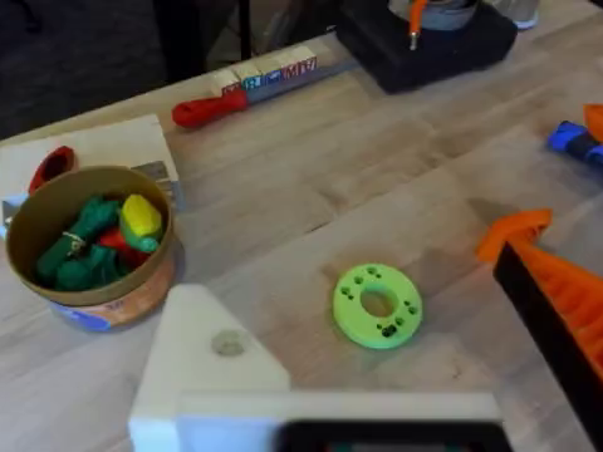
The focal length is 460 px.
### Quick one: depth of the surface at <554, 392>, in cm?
Around 44.1 centimeters.

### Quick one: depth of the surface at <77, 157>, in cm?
Around 50.2 centimeters.

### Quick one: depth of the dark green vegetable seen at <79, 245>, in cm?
Around 41.6 centimeters.

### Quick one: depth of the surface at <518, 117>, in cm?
Around 66.9 centimeters.

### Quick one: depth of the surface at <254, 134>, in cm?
Around 61.3 centimeters.

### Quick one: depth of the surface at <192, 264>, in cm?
Around 49.2 centimeters.

